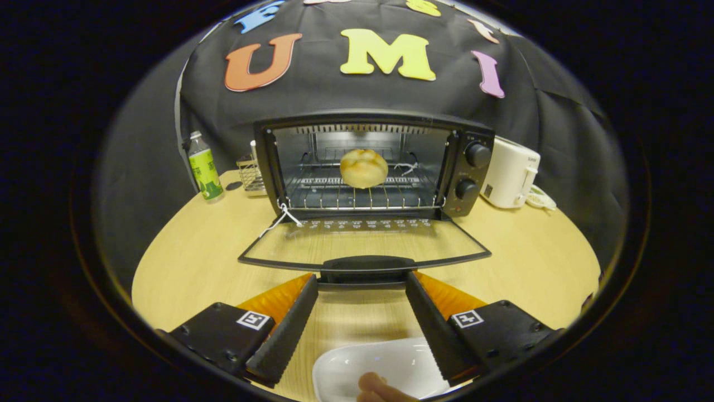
From the viewpoint of this photo, the point at column 338, row 207 is 256 mm away.
The vector from the point at column 400, row 176 to the point at column 338, row 207 has a length of 162 mm.
The point at column 403, row 79 is at a depth of 459 mm.
The segment joining the point at column 403, row 79 and the point at column 422, row 292 has a length of 680 mm.
The point at column 447, row 215 has a depth from the camera of 271 mm.
